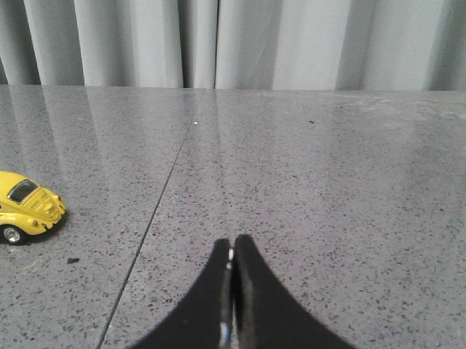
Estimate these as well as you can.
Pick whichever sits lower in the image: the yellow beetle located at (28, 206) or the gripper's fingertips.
the gripper's fingertips
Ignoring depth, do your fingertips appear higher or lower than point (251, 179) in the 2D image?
lower
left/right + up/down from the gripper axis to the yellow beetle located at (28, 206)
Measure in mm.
left 146 millimetres and down 45 millimetres
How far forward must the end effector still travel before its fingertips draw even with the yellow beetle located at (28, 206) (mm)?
roughly 129 millimetres
